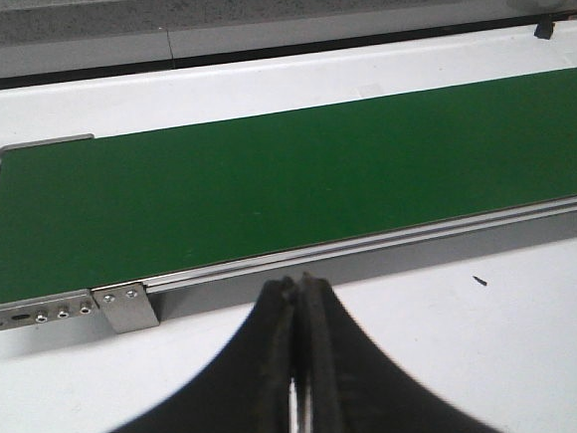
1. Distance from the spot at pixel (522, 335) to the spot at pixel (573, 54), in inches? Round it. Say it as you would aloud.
sixteen inches
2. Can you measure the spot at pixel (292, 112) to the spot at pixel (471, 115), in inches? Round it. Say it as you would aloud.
six inches
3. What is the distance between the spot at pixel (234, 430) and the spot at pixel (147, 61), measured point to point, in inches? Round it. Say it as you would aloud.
twenty-three inches
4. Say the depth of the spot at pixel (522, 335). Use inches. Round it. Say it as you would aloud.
sixteen inches
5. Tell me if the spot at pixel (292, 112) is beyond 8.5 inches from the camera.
yes
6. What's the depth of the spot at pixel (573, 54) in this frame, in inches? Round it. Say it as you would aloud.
twenty-four inches
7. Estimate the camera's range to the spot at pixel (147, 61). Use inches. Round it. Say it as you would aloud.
twenty-three inches
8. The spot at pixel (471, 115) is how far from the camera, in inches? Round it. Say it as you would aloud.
eighteen inches
